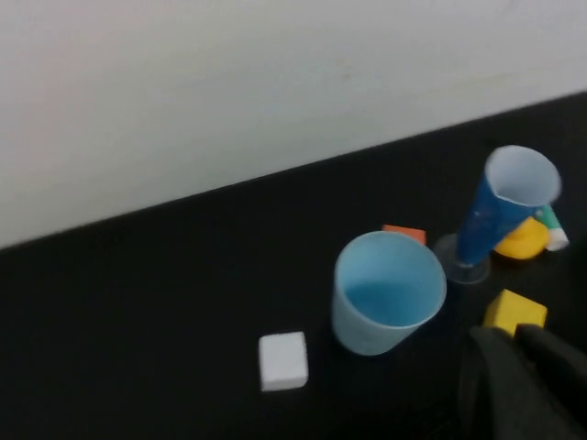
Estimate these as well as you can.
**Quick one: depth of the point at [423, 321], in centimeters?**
roughly 38.5cm

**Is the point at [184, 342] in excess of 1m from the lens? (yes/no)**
no

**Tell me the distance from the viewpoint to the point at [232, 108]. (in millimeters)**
roughly 483mm

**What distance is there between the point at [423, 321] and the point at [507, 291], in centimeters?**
roughly 12.6cm

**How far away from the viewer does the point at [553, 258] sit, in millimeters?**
roughly 546mm

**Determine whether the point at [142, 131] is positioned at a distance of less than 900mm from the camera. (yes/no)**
yes

